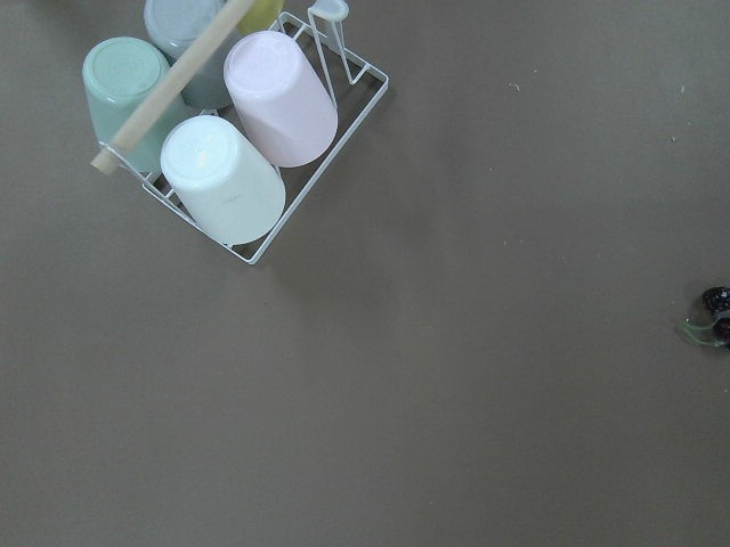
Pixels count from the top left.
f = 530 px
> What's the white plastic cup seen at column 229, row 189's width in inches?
~2.5 inches.
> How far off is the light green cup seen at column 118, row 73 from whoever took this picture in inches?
~14.6 inches.
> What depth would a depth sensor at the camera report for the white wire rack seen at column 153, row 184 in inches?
~20.0 inches.
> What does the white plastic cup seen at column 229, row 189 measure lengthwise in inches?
~4.0 inches.
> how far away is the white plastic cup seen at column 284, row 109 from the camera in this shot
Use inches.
~14.7 inches.
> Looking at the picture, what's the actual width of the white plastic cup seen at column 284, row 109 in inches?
~2.5 inches.
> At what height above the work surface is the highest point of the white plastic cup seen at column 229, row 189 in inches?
~6.2 inches.
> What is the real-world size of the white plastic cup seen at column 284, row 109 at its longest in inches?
~4.0 inches.
